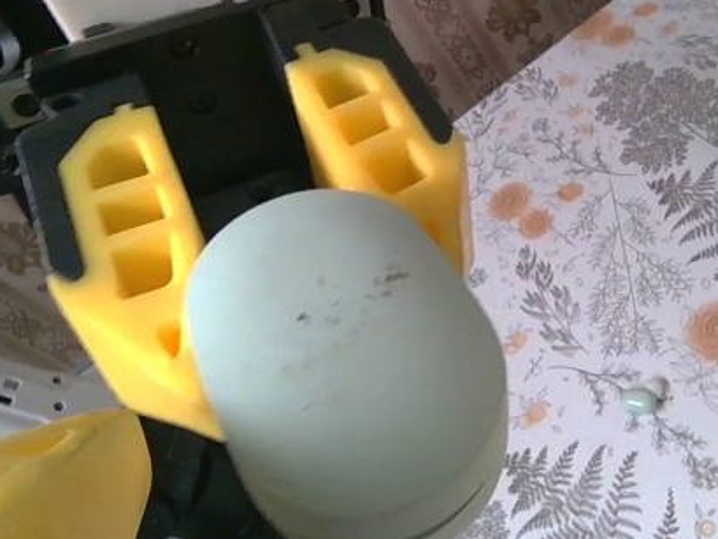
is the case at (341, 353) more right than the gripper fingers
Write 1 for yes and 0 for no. 0
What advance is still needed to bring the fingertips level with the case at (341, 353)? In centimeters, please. Around 0.5 centimeters to go.
